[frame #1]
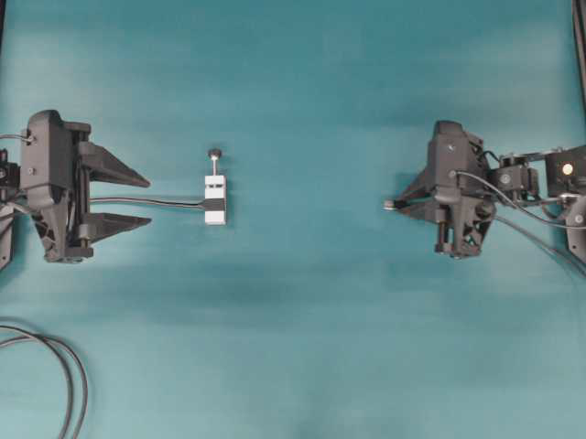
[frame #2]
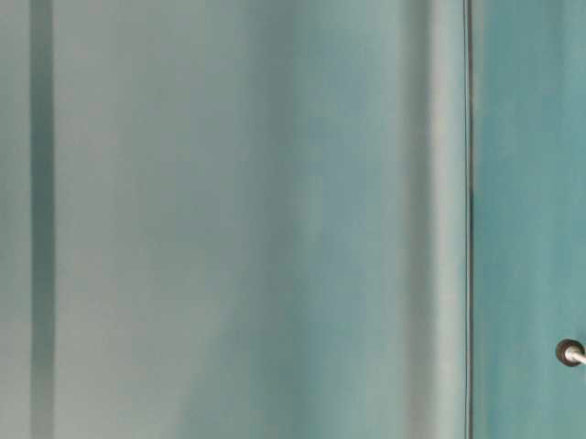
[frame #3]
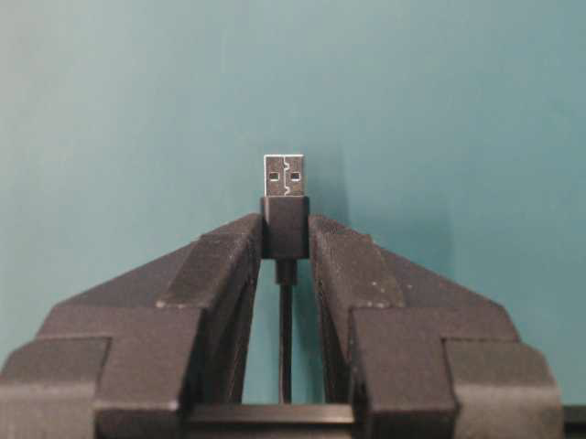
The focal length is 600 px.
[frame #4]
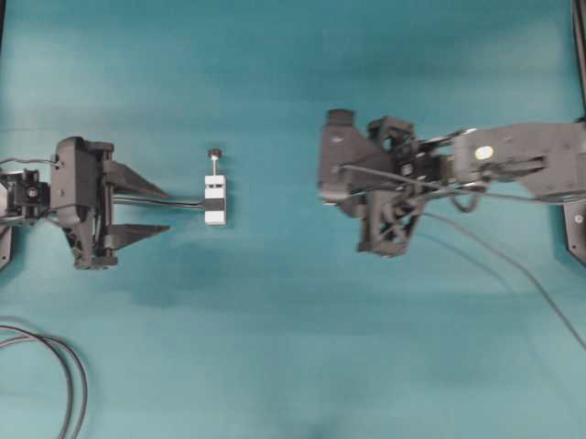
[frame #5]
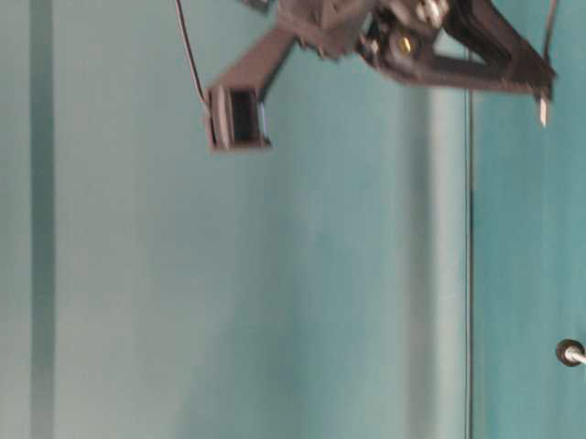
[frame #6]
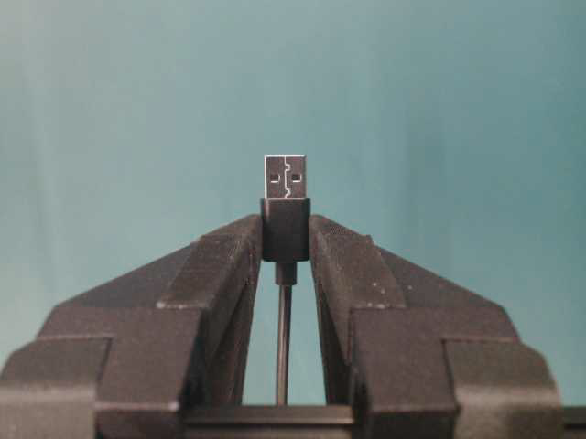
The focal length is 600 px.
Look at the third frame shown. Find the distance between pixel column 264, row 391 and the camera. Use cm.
18.5
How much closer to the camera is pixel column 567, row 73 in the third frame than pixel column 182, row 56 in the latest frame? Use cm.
3.5
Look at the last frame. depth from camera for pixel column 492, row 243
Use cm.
23.9
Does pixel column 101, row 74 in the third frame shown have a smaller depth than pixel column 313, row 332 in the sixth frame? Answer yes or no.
Yes
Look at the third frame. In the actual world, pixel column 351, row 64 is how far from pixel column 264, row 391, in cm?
11.1
